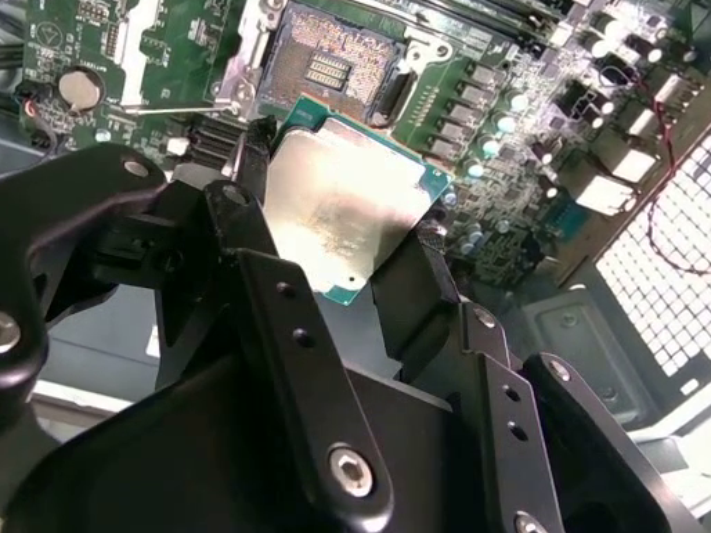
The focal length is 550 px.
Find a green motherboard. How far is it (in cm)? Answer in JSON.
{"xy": [487, 35], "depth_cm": 25.4}
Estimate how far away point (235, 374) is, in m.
0.078
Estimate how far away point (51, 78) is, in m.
0.274
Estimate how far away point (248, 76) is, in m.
0.265
